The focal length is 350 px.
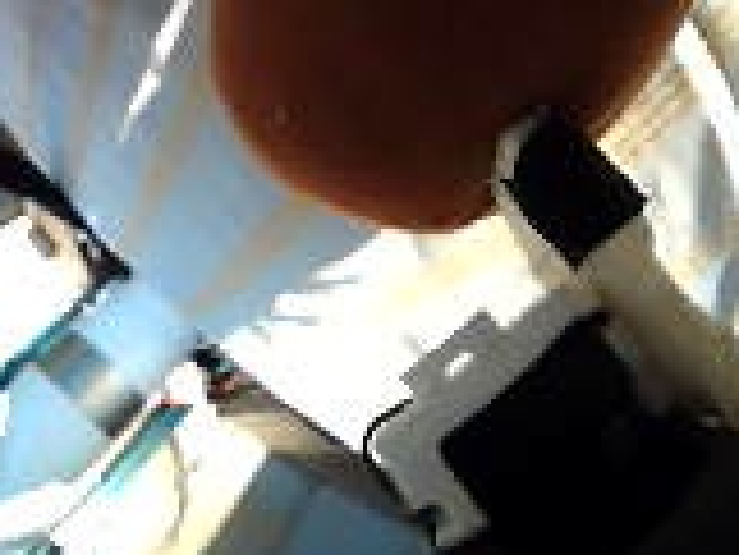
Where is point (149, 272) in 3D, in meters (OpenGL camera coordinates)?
(-0.159, -0.005, -0.227)

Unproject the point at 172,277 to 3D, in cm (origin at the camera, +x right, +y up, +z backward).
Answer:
(-13.3, -0.6, -21.9)

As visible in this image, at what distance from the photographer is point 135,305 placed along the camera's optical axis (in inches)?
10.20

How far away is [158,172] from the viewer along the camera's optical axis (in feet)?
0.52

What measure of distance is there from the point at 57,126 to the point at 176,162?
119 millimetres

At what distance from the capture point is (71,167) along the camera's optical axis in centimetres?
18.0

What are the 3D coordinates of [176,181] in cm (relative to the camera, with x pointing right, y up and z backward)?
(-9.9, 4.7, -15.8)

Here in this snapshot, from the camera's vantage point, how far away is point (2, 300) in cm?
194.5

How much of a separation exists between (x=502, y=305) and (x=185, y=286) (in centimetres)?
19.0

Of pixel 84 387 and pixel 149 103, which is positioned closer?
pixel 149 103

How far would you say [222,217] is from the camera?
166 mm

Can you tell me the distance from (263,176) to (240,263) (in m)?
0.06

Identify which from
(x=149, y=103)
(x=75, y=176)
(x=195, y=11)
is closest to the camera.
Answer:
(x=195, y=11)

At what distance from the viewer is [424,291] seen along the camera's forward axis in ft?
0.52

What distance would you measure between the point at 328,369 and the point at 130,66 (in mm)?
207

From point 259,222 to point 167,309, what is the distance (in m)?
0.17

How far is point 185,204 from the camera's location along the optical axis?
0.17 m

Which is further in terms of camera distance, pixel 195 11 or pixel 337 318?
pixel 337 318

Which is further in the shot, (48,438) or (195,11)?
(48,438)

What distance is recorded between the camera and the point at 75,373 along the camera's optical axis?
0.685ft

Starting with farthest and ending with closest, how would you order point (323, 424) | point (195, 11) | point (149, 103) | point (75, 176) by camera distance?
point (323, 424) → point (75, 176) → point (149, 103) → point (195, 11)

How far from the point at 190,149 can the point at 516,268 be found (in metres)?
0.15

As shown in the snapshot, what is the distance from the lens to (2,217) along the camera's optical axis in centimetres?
199.7
